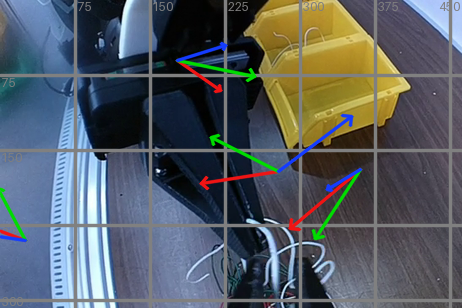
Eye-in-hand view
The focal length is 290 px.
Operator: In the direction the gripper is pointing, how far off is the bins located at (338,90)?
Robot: 37.8 cm ahead.
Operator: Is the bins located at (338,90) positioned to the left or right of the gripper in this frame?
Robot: Right, I think.
